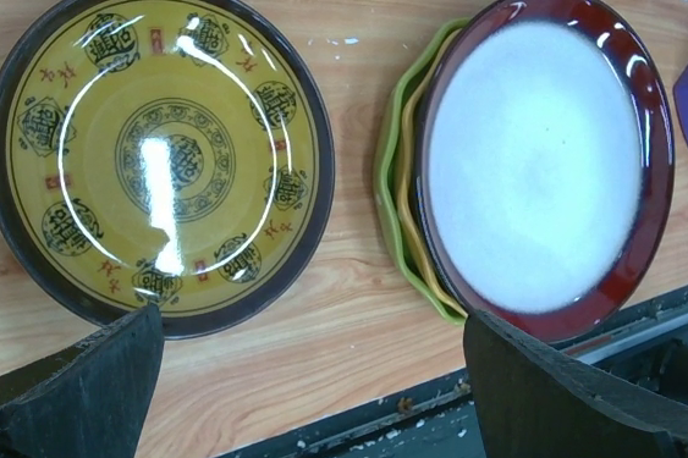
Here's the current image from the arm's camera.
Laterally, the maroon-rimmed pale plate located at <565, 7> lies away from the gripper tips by 14 cm to the right.
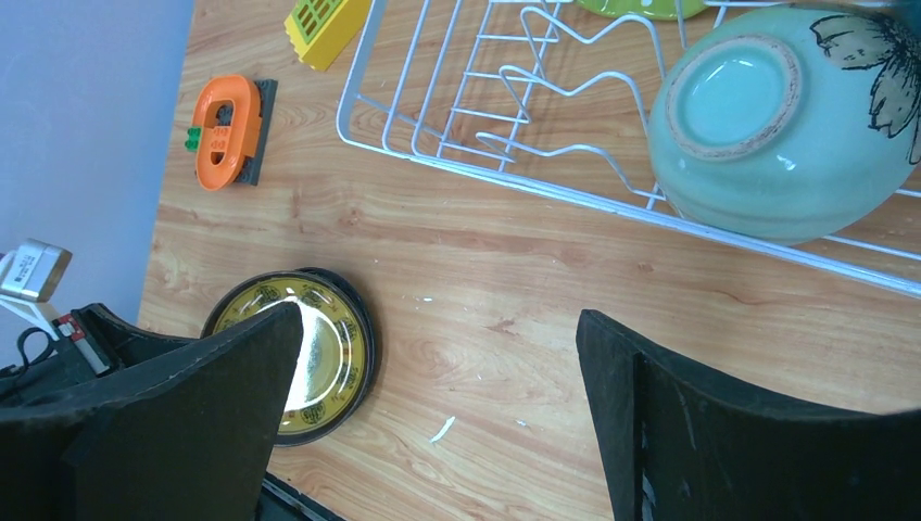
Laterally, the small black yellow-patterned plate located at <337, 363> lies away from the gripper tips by 10 cm to the left.
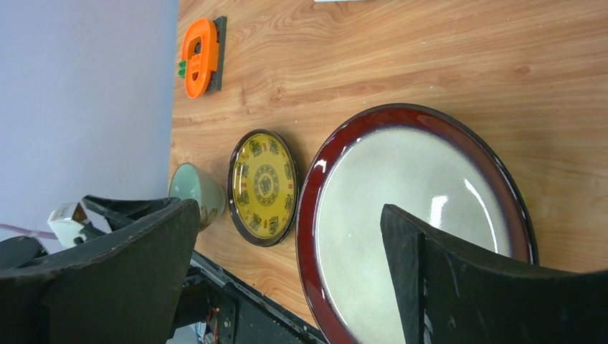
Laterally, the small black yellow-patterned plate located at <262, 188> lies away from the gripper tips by 5 cm to the left.
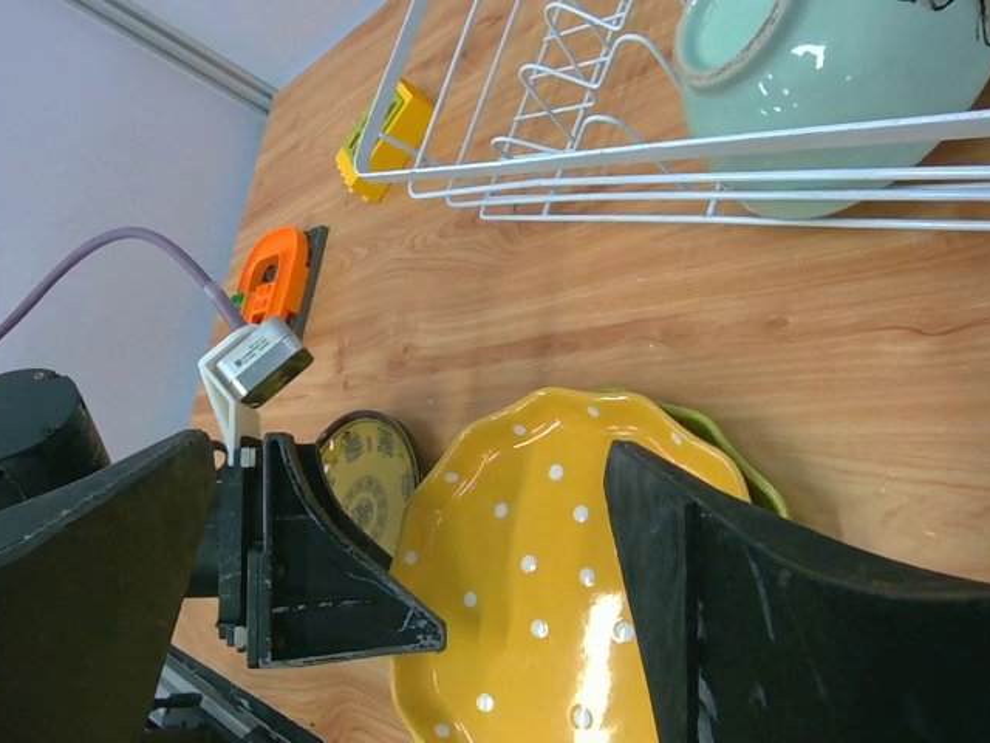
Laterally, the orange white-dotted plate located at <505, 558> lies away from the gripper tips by 4 cm to the right.
